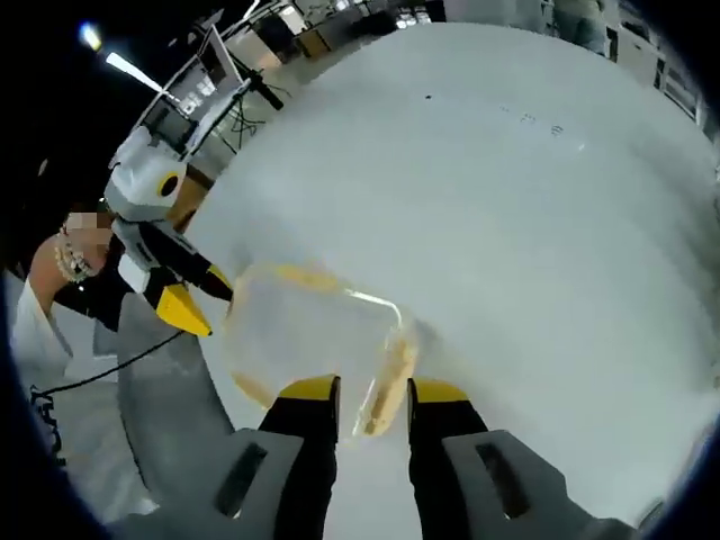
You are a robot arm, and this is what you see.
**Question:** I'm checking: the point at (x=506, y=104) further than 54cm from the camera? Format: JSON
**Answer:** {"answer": false}

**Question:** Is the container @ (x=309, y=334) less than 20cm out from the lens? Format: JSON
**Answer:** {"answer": false}

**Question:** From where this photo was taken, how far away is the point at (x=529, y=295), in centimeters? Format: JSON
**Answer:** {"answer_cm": 16.9}

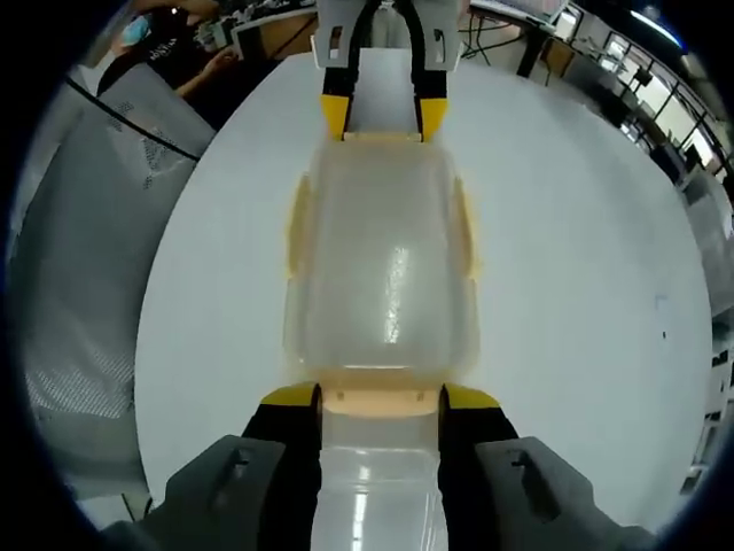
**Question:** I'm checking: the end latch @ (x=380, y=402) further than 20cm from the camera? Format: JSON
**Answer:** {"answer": false}

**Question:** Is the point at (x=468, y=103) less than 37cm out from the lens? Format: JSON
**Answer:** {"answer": true}

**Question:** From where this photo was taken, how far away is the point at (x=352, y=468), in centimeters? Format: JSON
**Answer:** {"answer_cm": 11.5}

